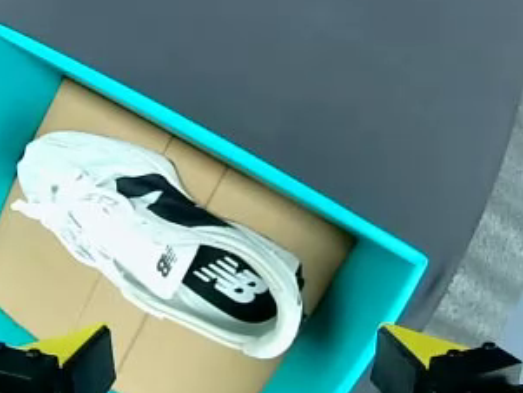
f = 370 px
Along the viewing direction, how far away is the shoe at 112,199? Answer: Roughly 26.2 cm from the viewpoint.
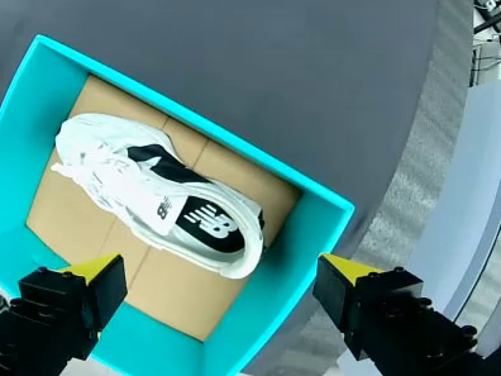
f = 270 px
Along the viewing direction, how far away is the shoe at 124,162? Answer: Roughly 26.2 cm from the viewpoint.
